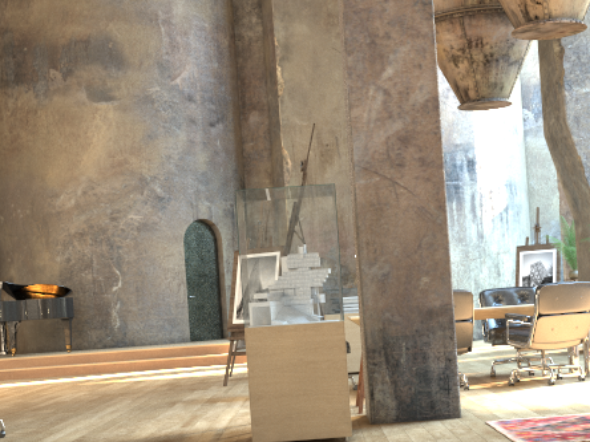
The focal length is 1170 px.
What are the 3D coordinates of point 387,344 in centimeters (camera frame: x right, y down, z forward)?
(62, 84, 782)

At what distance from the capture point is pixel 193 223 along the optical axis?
2217 centimetres

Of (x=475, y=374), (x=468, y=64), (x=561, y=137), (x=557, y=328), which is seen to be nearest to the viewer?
(x=557, y=328)

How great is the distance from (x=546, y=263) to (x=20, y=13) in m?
10.9

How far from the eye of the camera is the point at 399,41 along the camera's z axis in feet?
26.2

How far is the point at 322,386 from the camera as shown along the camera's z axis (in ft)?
22.6

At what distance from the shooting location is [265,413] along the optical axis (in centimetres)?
689

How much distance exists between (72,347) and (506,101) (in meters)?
9.19

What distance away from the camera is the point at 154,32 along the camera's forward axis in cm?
2192

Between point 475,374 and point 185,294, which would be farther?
point 185,294

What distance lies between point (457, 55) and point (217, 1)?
23.9 feet

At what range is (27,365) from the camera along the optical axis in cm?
1906

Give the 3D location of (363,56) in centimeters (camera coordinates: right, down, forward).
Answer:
(47, -111, 797)

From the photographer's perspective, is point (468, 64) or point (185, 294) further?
point (185, 294)

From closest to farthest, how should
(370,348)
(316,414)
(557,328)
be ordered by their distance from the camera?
(316,414), (370,348), (557,328)

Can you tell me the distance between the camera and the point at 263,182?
76.7ft

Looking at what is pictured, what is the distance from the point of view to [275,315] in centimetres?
2839

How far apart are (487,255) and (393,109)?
14080mm

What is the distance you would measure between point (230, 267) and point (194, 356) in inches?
153

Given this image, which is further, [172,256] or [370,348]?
[172,256]

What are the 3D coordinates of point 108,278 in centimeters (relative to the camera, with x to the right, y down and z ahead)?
(-336, 105, 2132)

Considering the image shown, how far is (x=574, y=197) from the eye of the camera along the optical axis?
1519 centimetres

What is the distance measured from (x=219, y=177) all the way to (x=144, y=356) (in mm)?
4710
